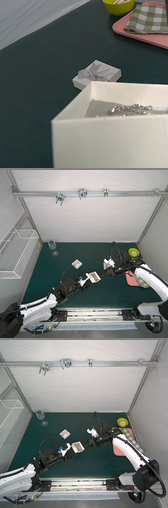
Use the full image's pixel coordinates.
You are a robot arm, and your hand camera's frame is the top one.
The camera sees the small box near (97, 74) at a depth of 41 centimetres.
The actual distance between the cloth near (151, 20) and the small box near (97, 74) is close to 27 centimetres.
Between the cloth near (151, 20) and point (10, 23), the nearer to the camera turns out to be the cloth near (151, 20).
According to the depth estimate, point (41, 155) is 35 centimetres from the camera.
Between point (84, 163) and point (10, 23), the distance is 64 centimetres.
